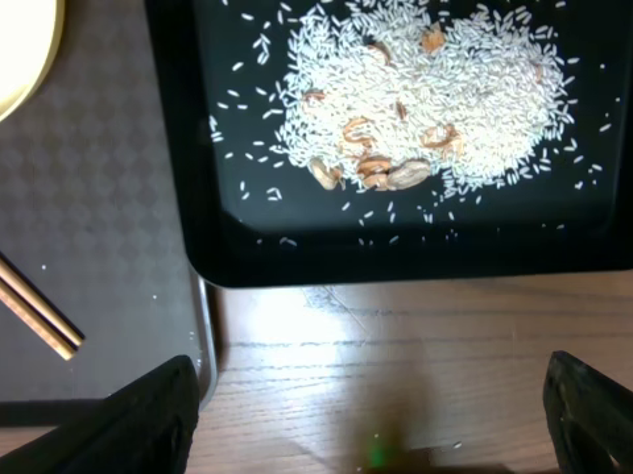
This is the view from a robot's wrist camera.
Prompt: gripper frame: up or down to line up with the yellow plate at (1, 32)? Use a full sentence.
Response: In the gripper frame, pointing straight at the yellow plate at (1, 32) requires the gripper to move up.

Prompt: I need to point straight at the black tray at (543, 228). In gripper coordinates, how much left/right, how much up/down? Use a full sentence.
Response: To center the black tray at (543, 228) on the tool axis, the gripper moves 4.5 inches right and 1.5 inches down.

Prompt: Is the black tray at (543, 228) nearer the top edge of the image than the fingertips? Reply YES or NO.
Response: YES.

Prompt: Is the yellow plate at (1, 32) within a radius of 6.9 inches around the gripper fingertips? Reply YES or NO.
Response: NO

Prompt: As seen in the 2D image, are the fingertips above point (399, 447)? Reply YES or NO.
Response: YES.

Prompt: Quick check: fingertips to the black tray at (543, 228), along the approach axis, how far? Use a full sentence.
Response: The along-axis distance from the fingertips to the black tray at (543, 228) works out to 7.1 inches.

